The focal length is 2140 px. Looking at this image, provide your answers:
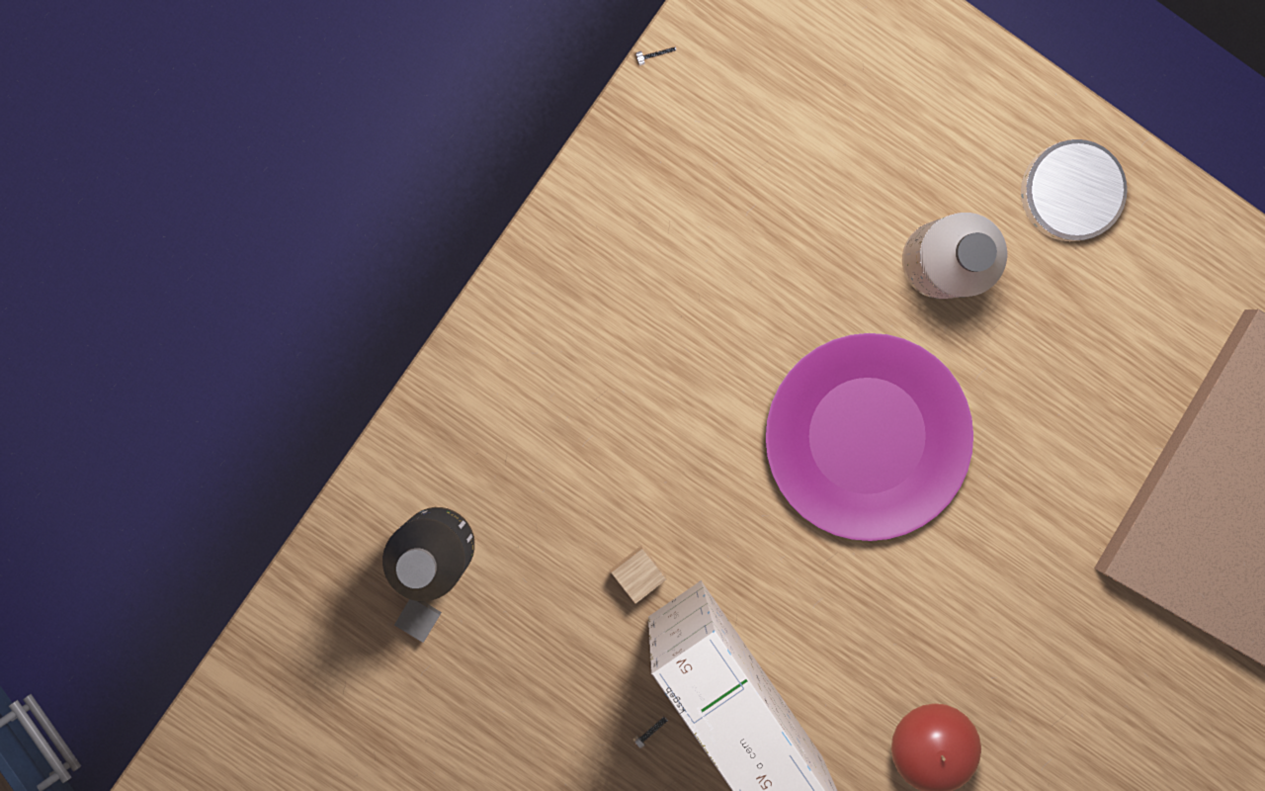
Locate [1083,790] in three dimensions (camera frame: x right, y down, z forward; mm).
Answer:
(391, 342, 1854)

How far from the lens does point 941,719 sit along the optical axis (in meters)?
1.794

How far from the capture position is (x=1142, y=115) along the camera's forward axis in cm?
251.1

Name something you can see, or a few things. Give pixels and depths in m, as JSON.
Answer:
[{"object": "bolt", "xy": [648, 733], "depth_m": 1.844}, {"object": "bottle", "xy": [428, 554], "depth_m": 1.663}]

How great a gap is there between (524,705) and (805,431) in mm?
339

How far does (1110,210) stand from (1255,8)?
0.621m

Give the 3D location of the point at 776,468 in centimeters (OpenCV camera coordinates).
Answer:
(12.3, 6.2, 182.4)

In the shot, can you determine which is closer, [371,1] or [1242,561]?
[1242,561]

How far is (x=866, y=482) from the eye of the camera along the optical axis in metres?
1.841

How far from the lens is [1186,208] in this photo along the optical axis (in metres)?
1.838

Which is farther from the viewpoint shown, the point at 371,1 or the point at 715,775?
the point at 371,1

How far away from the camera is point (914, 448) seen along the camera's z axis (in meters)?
1.840

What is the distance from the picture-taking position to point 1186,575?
1.805m

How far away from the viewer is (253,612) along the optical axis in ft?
6.066

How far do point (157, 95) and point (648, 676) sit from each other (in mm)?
1055

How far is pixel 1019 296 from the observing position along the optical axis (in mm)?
1840

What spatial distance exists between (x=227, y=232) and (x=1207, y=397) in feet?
3.973
